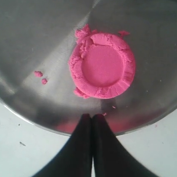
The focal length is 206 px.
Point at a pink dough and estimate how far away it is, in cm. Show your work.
Position in the image: (101, 65)
Opposite edges: (70, 57), (134, 73)
Apparent size = sqrt((134 - 70)^2 + (73 - 57)^2) = 66 px
Physical size: about 6.2 cm
Distance = focal length * physical size / apparent size = 206 * 6.2 / 66 = 19.4 cm
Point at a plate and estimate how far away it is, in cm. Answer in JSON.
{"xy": [5, 33], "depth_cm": 21.6}
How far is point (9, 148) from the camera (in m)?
0.232
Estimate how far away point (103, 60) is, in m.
0.193
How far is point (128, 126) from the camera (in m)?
0.214
